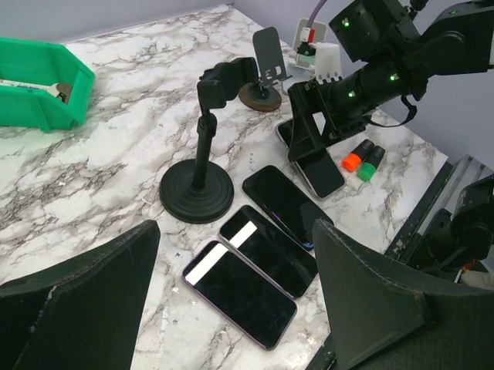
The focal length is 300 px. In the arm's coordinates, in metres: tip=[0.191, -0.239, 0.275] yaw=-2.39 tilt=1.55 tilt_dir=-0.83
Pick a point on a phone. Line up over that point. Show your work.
Phone: at (255, 304)
Spot straight below the gripper: (194, 341)
Error right in the picture ≈ 0.071 m
Error up in the picture ≈ 0.044 m
Picture right, in the arm's axes = (cos(yaw), sin(yaw)) = (cos(-2.39), sin(-2.39)) = (-0.731, -0.683)
Picture up, in the arm's axes = (-sin(yaw), cos(yaw)) = (0.683, -0.731)
Move = error right · picture right + error up · picture up = 0.071 · (-0.731, -0.683) + 0.044 · (0.683, -0.731) = (-0.022, -0.081) m
Goal = tip + move = (0.191, -0.239) + (-0.022, -0.081) = (0.169, -0.320) m
Distance to move = √((-0.022)² + (-0.081)²) = 0.084 m
Already lined up (within 0.02 m)? 0.084 ≥ 0.02, so no
